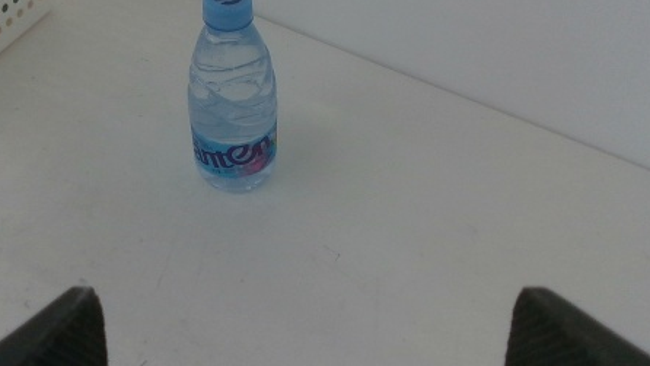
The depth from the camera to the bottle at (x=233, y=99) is 44 centimeters.
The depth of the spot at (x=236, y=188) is 51 centimeters.
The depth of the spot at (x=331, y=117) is 59 centimeters.
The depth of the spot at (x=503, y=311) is 47 centimeters.
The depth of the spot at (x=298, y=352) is 44 centimeters.
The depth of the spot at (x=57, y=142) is 53 centimeters.
